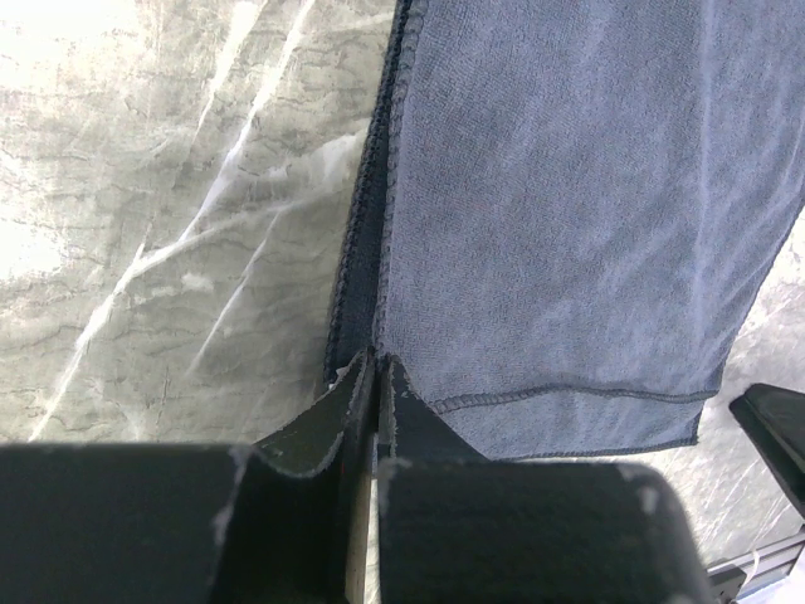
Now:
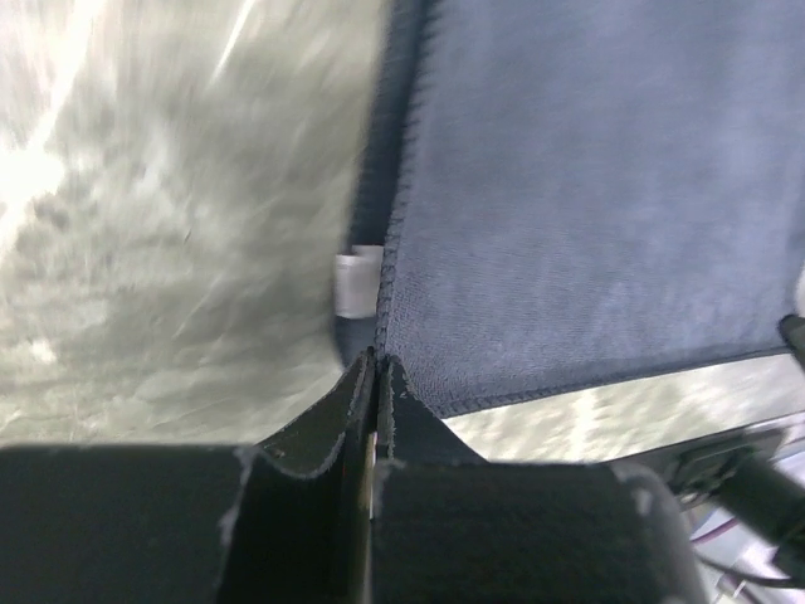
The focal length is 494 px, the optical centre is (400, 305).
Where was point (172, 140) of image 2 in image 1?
[147, 423]
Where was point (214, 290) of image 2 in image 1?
hidden
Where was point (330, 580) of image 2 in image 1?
on the gripper
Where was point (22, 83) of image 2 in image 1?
[21, 402]
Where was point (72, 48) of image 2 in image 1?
[68, 370]
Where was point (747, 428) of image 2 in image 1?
[706, 571]
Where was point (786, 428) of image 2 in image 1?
[747, 566]
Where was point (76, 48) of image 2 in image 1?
[71, 370]
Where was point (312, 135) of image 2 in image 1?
[272, 401]
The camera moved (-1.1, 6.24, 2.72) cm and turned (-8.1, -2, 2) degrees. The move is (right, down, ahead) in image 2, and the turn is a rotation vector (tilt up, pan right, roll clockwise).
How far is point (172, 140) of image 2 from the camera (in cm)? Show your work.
Same point in image 1: (147, 423)
Lens distortion: small
Corrected for the turn = (147, 423) rotated by (8.1, 2, -2) degrees = (177, 358)
Shift in y = 358 - 140 = 218 px
Pixels from centre = 358 - 305 = 53 px
Depth = (focal length · move down - pixels from centre · move ahead) / shift = (494 · 6.24 - 53 · 2.72) / 218 = (3082.56 - 144.16) / 218 = 2938.4 / 218 = 13.5 cm
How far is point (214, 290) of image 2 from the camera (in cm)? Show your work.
Same point in image 1: hidden, so can't triangulate
Depth by eye ≈ 15.7 cm
